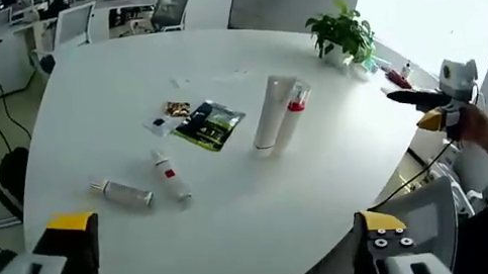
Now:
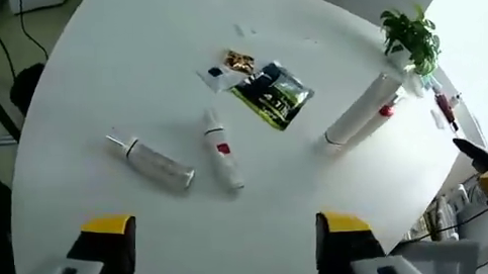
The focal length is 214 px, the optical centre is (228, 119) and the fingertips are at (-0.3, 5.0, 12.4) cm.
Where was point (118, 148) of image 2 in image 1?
[97, 190]
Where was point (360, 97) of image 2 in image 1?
[264, 104]
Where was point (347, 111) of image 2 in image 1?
[260, 119]
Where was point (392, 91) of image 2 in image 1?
[288, 89]
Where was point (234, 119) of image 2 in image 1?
[178, 153]
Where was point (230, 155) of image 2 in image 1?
[176, 176]
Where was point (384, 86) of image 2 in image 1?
[277, 88]
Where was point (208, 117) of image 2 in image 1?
[155, 154]
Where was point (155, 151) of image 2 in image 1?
[122, 184]
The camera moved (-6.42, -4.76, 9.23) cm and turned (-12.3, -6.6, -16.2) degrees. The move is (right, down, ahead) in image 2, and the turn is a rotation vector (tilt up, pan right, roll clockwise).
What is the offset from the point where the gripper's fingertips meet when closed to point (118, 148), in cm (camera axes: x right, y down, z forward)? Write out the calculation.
Same point in image 1: (97, 190)
Lens distortion: too large to triangulate
Depth by eye ~ 25.9 cm
Right of the camera ~ -14.8 cm
Down from the camera ~ 3.9 cm
Offset = (right, down, depth) - fingertips = (-14.8, 3.9, 25.9) - (-0.3, 5.0, 12.4) = (-14.5, -1.1, 13.5) cm
Would closing now pinch that exact spot? no
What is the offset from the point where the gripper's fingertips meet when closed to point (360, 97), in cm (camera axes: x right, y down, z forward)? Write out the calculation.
Same point in image 1: (264, 104)
Lens distortion: too large to triangulate
Depth by eye ~ 25.6 cm
Right of the camera ~ 18.4 cm
Down from the camera ~ -3.0 cm
Offset = (right, down, depth) - fingertips = (18.4, -3.0, 25.6) - (-0.3, 5.0, 12.4) = (18.7, -8.0, 13.2) cm
Would closing now pinch that exact spot? no
